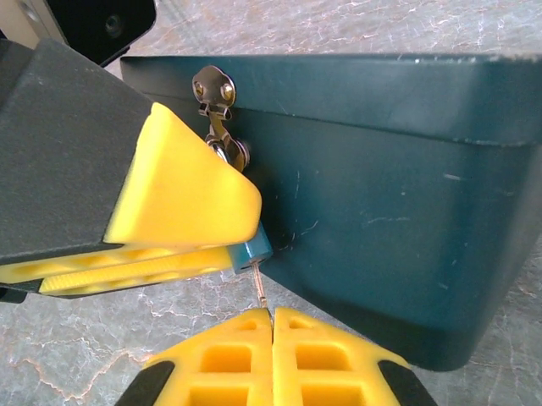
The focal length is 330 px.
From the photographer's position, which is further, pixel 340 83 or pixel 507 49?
pixel 507 49

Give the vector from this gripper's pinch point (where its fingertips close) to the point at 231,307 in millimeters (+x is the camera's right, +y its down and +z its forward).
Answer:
(-29, 36, 124)

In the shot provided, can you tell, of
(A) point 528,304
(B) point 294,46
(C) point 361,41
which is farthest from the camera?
(B) point 294,46

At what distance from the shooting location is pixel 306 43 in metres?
0.347

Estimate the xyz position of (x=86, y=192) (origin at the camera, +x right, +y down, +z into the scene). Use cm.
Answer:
(-3.7, -0.2, 6.5)

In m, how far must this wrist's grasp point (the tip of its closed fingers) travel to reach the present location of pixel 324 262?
0.022

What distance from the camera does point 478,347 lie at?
0.484 ft

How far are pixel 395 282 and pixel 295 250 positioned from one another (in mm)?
33

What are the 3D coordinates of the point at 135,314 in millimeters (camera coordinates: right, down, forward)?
(-107, 88, 253)

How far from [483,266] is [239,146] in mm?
71

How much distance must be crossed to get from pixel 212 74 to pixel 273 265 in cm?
6.6

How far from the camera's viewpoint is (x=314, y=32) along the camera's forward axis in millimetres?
351

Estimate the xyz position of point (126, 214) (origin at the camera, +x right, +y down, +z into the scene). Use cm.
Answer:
(-3.0, 0.3, 6.6)

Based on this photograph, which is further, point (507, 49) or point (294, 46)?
point (294, 46)

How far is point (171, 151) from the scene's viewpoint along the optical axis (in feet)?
0.243

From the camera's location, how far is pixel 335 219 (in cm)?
8.7

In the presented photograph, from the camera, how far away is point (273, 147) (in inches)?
3.67

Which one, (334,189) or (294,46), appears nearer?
(334,189)

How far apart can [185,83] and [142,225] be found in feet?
0.216

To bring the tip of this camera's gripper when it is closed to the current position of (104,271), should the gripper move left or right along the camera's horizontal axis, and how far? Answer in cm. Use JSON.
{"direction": "left", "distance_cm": 4.8}

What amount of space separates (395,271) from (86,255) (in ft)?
0.228

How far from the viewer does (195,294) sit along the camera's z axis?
0.237 m

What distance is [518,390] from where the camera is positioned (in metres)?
0.135

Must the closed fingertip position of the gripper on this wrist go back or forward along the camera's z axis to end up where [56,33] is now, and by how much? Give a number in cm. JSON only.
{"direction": "forward", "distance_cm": 2.1}

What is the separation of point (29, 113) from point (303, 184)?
2.54 inches

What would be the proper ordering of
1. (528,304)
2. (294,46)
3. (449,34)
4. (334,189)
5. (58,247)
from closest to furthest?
(58,247), (334,189), (528,304), (449,34), (294,46)

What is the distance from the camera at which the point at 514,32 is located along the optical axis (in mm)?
232
